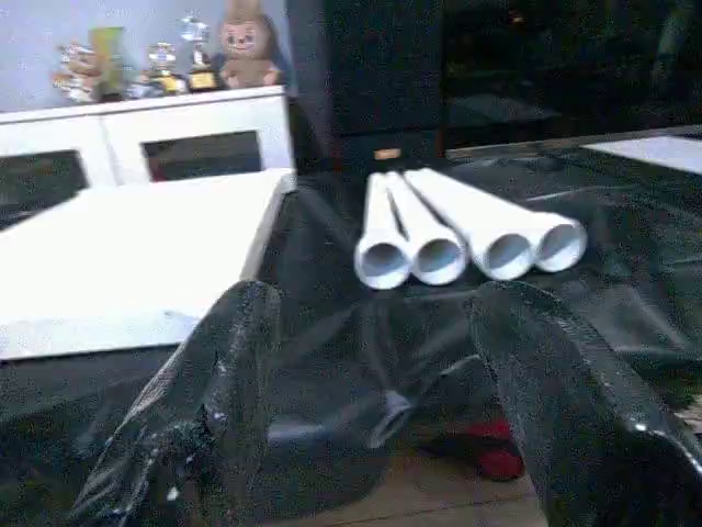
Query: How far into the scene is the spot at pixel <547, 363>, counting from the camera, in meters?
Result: 0.072 meters
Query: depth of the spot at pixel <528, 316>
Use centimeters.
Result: 8.0 centimeters
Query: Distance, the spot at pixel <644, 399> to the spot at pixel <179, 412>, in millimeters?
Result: 65 millimeters
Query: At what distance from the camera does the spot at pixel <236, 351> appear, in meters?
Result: 0.070 meters
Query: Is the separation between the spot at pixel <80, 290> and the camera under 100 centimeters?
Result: Yes
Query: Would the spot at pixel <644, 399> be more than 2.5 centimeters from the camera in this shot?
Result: Yes
